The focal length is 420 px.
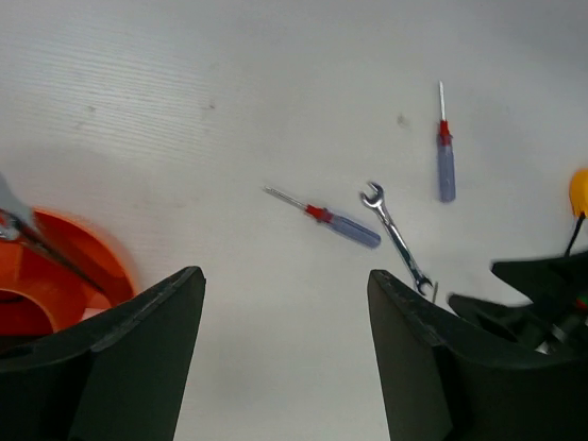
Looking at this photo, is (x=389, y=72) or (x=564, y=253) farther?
(x=564, y=253)

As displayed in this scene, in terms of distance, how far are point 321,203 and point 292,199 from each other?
29mm

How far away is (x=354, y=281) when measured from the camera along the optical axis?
412mm

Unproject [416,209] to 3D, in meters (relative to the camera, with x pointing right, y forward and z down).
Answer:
(0.128, 0.432, -0.011)

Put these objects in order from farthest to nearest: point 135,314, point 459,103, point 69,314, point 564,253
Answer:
point 564,253 → point 459,103 → point 69,314 → point 135,314

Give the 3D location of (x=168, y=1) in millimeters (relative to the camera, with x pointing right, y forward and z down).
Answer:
(-105, 351, -184)

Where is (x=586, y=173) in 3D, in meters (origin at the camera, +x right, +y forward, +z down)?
(0.351, 0.489, -0.056)

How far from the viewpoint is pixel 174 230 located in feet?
1.174

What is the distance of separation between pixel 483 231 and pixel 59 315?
0.414 m

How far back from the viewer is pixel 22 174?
12.66 inches

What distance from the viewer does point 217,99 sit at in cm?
36.6

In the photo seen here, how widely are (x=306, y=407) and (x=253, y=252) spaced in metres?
0.163

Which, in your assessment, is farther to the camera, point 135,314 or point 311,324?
point 311,324

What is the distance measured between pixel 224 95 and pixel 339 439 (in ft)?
1.154

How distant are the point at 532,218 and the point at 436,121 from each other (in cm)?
17.1

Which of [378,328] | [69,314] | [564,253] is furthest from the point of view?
[564,253]

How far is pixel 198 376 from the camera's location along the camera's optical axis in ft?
1.206

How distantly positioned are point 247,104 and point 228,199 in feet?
0.283

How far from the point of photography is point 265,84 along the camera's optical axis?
37.9cm

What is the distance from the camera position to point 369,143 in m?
0.413

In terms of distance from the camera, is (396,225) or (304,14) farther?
(396,225)

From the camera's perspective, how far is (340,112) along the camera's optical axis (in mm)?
402

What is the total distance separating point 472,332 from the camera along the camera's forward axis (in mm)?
88
